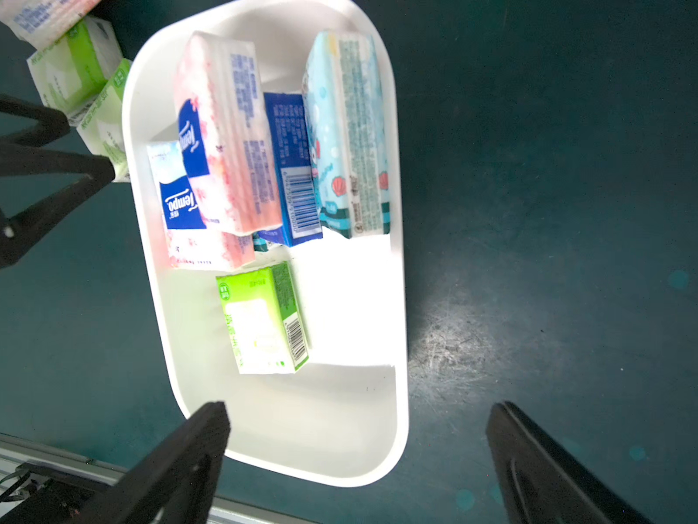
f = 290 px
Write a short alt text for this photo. A white bin holding several tissue packs and a small green and white box sits on a dark green surface, with black gripper parts at the edges.
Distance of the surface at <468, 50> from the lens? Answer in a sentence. Its depth is about 17.2 centimetres.
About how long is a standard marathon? About 42 kilometres (26 miles)
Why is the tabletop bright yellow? It isn't yellow; the surface is a dark green or teal.
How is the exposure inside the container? Very bright, partly washed out
